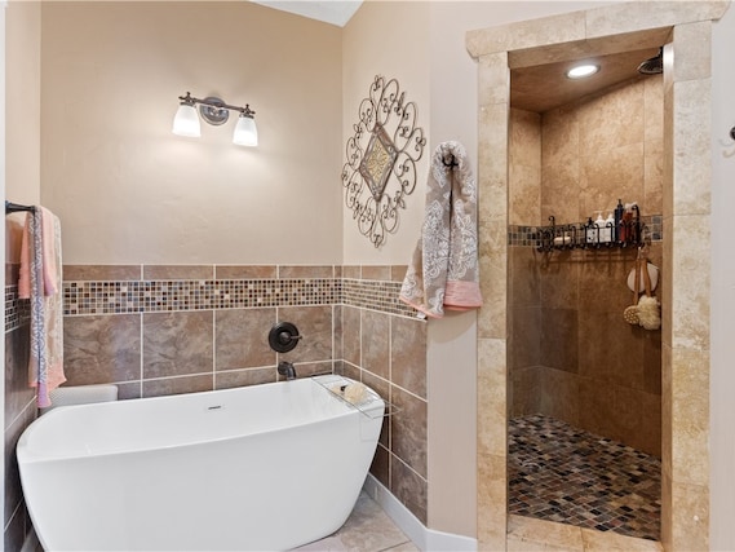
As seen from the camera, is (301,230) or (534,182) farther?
(534,182)

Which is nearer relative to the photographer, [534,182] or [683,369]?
[683,369]

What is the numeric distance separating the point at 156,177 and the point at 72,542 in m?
1.68

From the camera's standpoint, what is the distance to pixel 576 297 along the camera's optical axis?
3.04 metres

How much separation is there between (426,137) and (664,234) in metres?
1.06

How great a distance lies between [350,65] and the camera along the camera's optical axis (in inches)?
101

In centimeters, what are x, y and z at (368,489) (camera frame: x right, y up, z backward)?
(1, -122, -228)

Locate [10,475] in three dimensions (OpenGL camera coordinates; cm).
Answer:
(-142, -79, -165)

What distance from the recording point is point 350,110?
2560 mm

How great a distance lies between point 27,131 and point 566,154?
3331 mm

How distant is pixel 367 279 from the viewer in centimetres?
233

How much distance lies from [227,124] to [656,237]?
2.74 m

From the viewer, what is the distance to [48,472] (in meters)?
1.44

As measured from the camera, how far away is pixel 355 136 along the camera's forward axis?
2494 mm

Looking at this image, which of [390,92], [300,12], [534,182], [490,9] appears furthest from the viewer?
[534,182]

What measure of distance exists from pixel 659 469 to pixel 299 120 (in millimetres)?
3096

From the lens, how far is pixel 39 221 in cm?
164

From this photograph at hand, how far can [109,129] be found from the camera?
215 cm

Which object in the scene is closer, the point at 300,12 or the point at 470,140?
the point at 470,140

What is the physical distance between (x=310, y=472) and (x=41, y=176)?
1.93 metres

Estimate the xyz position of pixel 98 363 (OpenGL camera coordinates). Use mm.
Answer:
(-1388, -455, -2126)

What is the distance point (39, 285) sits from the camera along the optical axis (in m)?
1.62

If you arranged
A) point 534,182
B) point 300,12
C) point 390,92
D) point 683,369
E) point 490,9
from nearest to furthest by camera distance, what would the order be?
point 683,369, point 490,9, point 390,92, point 300,12, point 534,182
